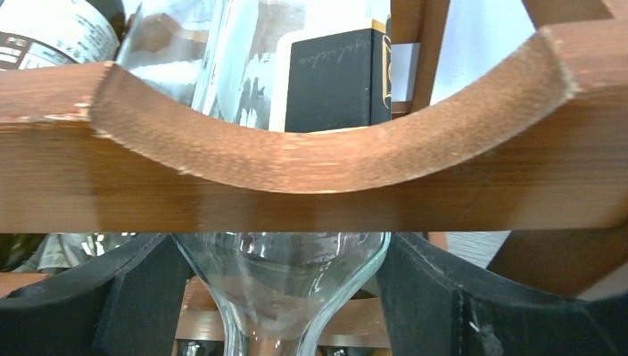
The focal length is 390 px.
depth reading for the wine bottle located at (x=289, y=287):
10.5 centimeters.
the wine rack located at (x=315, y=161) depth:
7.2 centimeters.
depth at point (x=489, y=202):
7.0 centimeters.
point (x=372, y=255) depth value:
10.9 centimeters.
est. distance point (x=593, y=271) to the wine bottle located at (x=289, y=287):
7.0 centimeters.
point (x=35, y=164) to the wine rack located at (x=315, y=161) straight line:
5.1 centimeters.
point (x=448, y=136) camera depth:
6.5 centimeters.
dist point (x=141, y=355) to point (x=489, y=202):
9.0 centimeters.
